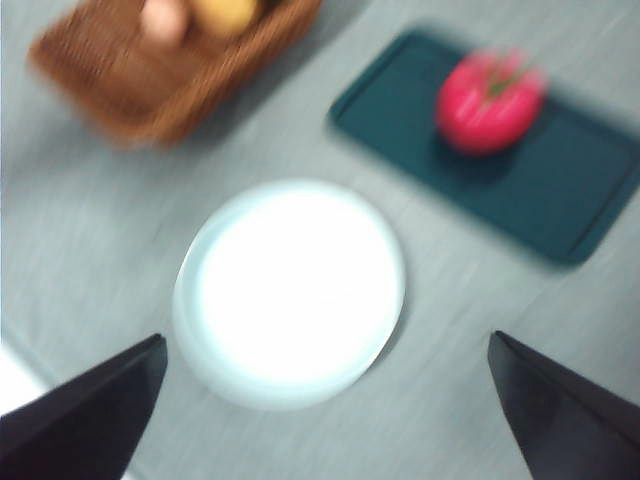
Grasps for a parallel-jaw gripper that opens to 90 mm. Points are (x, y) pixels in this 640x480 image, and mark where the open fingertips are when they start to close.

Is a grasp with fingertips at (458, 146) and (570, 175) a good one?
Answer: No

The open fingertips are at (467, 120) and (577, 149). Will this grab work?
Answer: No

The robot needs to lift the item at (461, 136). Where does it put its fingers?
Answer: [[432, 99], [538, 124]]

